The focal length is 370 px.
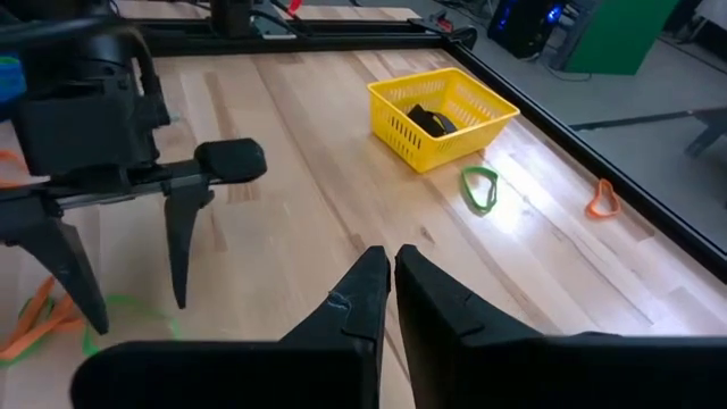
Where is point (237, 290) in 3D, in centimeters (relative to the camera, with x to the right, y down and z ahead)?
(-9.3, 6.5, 27.4)

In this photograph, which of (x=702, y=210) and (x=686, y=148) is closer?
(x=702, y=210)

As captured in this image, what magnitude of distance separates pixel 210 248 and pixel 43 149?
148 millimetres

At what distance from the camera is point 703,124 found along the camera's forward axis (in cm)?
280.4

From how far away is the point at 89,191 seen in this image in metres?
0.215

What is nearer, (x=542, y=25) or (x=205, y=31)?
(x=205, y=31)

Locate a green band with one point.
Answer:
[483, 188]

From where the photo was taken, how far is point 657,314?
1.088 ft

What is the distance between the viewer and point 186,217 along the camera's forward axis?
23.5cm

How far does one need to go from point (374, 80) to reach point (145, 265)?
39.1cm

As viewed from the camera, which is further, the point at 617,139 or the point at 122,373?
the point at 617,139

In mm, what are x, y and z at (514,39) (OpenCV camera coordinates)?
(1248, -1350, 3044)

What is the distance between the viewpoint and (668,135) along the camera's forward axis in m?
2.563

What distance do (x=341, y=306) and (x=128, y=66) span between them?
23.6cm

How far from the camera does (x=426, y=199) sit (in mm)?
382

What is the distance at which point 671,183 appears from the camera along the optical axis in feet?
7.026

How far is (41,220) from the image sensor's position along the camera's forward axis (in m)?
0.196

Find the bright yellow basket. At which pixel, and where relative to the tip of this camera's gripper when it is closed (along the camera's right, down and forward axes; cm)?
(442, 117), offset (8.7, -12.3, 34.8)

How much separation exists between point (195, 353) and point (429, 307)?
0.049m
